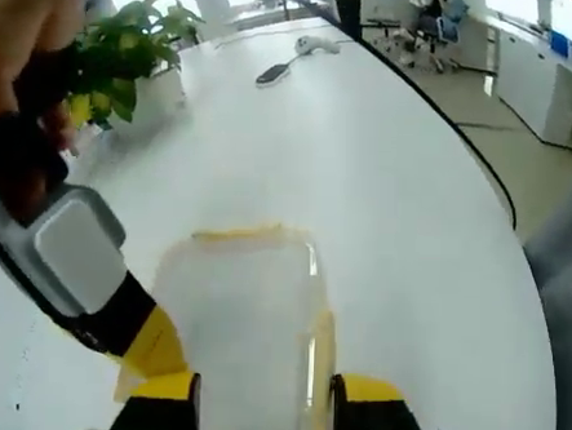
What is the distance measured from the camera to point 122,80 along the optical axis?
390 millimetres

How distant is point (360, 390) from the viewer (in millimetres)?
78

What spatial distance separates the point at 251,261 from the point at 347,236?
3.59 inches

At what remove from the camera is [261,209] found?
0.946 feet

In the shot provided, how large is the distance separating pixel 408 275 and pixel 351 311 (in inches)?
2.26

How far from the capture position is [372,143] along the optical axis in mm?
331

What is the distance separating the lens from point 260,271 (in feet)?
0.775

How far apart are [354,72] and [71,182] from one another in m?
0.688

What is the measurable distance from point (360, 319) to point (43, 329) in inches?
15.52

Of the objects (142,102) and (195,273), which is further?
(142,102)

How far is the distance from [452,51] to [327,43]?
291.5 centimetres

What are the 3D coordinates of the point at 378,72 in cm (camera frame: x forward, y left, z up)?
(50.2, -20.0, 30.8)

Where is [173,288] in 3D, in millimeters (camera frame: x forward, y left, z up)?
(241, 109, -70)

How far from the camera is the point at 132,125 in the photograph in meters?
0.506

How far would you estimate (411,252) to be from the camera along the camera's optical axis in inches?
8.59

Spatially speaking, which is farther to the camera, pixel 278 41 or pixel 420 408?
pixel 278 41

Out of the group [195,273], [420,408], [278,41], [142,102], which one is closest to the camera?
[420,408]

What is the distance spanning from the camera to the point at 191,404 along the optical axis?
0.067 m

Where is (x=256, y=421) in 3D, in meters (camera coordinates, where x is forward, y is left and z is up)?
(0.150, 0.019, -0.143)

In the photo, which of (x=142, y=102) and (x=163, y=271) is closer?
(x=163, y=271)

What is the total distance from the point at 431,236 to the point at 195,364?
234mm

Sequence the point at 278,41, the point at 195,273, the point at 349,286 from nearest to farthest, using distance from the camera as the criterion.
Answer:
the point at 349,286 → the point at 195,273 → the point at 278,41

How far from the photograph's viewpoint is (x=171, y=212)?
1.049 feet
